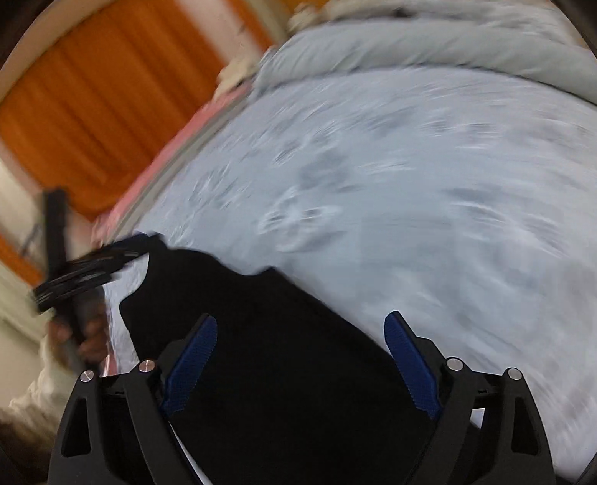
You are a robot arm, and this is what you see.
<question>Which is closest to the camera between the spot at pixel [475, 189] and the spot at pixel [237, 215]?</question>
<answer>The spot at pixel [475, 189]</answer>
<question>Which one's nearer, the spot at pixel [474, 291] or the spot at pixel [123, 137]?</question>
<answer>The spot at pixel [474, 291]</answer>
<question>Looking at this photo, what's the depth of the spot at pixel [342, 125]? A rough figure will do.</question>
<answer>17 in</answer>
<question>Let me know the depth of the spot at pixel [345, 225]. A rough figure will do.</question>
<answer>11 in</answer>
<question>For this image, determine the depth of the spot at pixel [139, 103]. A rough figure will do.</question>
<answer>59 in</answer>
<question>Compute the norm of the vector from the spot at pixel [475, 189] to the spot at pixel [474, 291]. A rough figure will do.</question>
<answer>5 in</answer>
<question>The spot at pixel [345, 225] is how far from the spot at pixel [123, 137]? A rough figure will do.</question>
<answer>88 in</answer>
